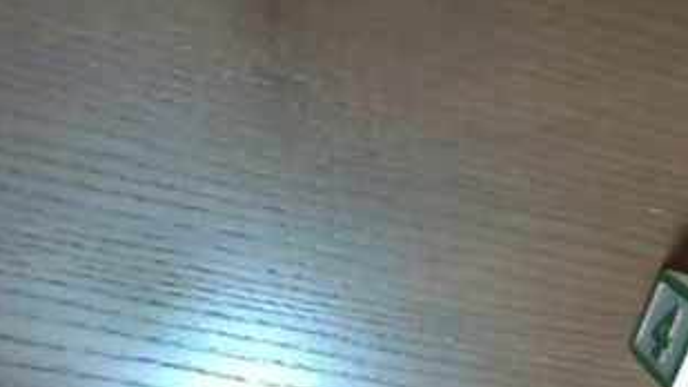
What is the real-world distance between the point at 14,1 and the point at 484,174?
0.405 feet

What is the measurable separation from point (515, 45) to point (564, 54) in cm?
1.5

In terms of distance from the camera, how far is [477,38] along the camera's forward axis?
0.193m

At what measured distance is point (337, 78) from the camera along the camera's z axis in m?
0.193

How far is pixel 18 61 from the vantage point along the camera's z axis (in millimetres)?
187

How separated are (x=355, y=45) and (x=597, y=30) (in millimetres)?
67

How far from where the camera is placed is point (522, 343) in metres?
0.217

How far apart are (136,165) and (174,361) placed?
56mm

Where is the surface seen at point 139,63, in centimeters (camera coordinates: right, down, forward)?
(-4.9, -3.2, 18.9)

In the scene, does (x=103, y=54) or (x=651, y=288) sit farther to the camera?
(x=651, y=288)

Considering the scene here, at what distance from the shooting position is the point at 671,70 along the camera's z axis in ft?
0.651

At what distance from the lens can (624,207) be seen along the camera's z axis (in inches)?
8.19

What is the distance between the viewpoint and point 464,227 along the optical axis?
0.206 metres

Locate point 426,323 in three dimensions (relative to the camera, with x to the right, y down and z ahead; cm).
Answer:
(2.5, 3.9, 21.3)

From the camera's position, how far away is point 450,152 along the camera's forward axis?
20.0cm

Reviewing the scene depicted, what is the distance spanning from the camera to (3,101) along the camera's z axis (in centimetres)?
18.9

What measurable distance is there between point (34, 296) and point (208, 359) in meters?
0.047

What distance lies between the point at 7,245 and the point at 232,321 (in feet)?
0.194

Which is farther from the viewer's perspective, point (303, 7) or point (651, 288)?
point (651, 288)

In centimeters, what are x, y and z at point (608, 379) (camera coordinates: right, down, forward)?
(8.6, 6.0, 22.3)
